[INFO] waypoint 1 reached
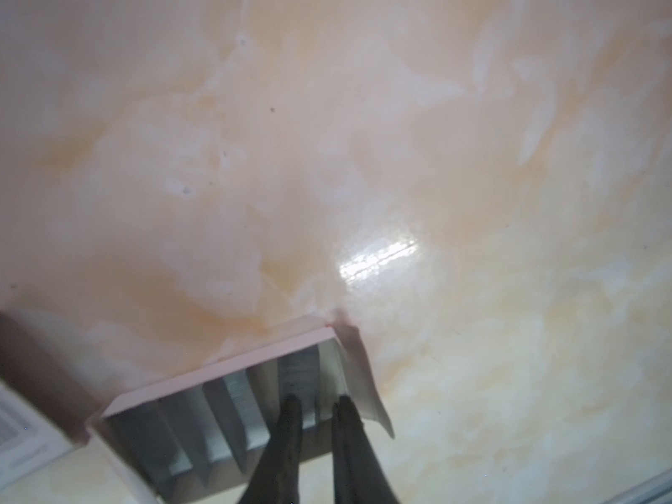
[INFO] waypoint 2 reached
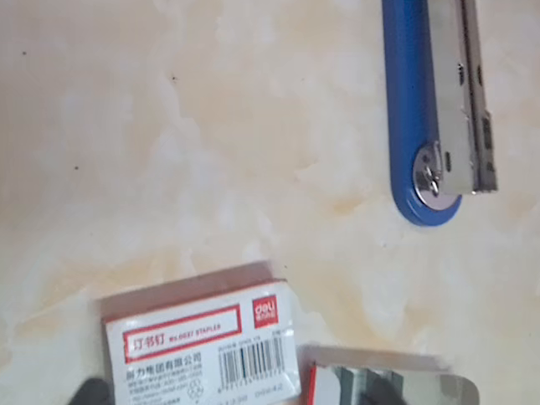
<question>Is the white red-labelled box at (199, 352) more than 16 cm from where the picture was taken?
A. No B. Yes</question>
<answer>B. Yes</answer>
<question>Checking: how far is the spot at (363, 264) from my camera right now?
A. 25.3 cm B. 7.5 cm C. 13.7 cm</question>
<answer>A. 25.3 cm</answer>
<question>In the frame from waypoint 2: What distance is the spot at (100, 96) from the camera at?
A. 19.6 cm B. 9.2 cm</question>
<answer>A. 19.6 cm</answer>
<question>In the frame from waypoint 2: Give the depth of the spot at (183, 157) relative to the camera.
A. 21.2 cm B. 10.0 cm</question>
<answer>A. 21.2 cm</answer>
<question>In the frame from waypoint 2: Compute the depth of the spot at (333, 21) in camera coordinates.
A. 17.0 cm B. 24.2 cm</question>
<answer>B. 24.2 cm</answer>
